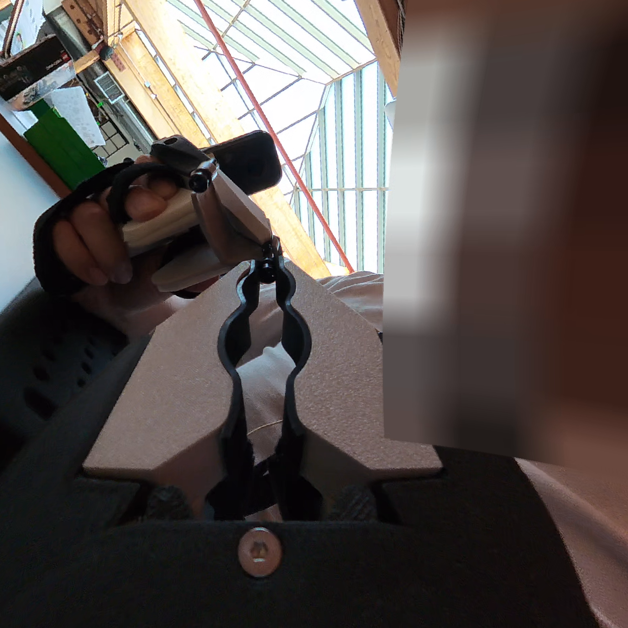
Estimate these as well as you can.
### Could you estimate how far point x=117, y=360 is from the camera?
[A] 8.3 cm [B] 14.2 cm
A

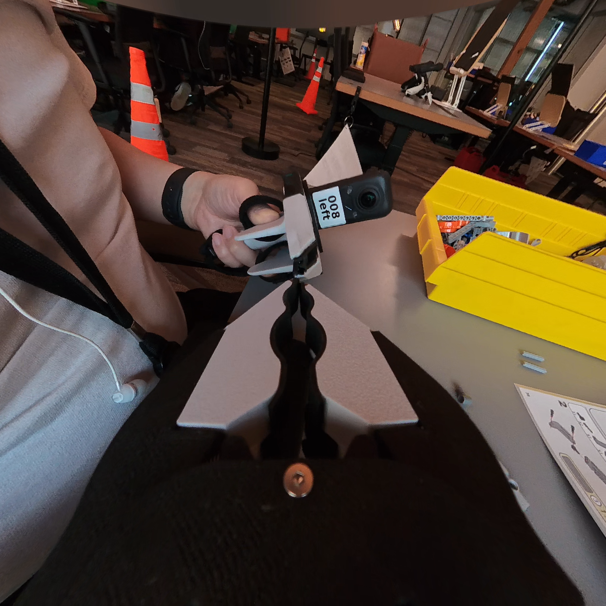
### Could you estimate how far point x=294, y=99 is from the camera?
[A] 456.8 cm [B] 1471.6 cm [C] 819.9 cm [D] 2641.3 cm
A

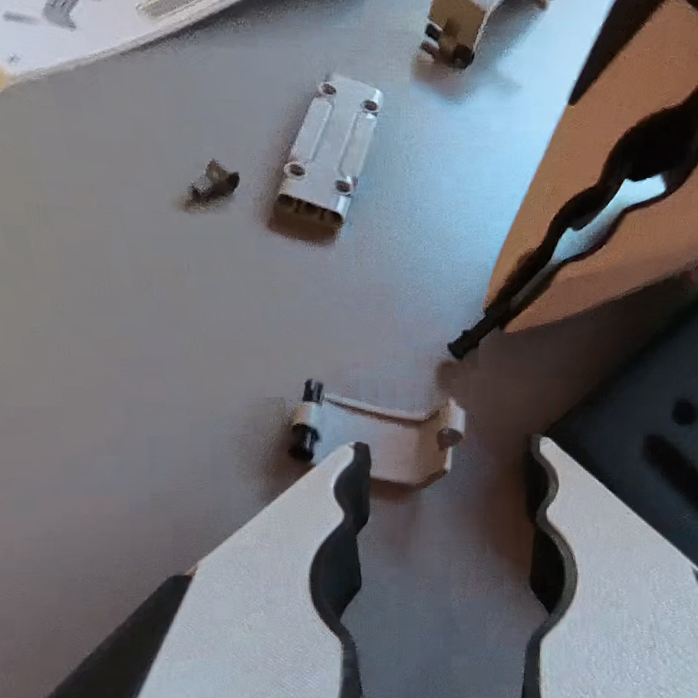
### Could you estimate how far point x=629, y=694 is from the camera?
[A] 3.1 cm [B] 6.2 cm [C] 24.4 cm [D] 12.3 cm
B

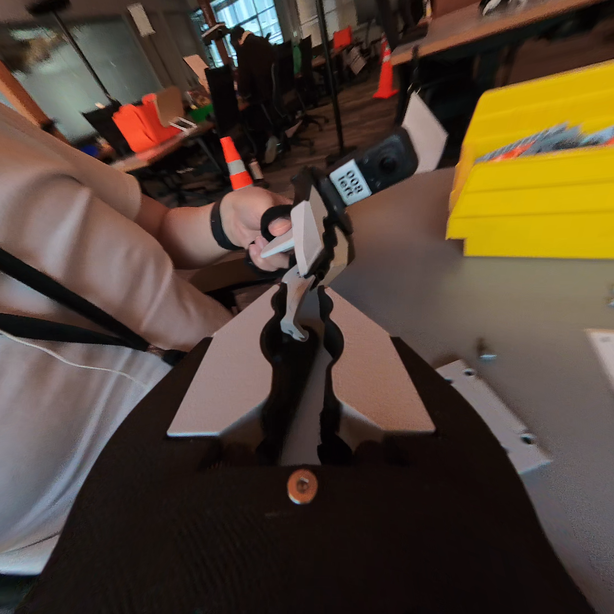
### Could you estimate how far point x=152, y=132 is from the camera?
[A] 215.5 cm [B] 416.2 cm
A

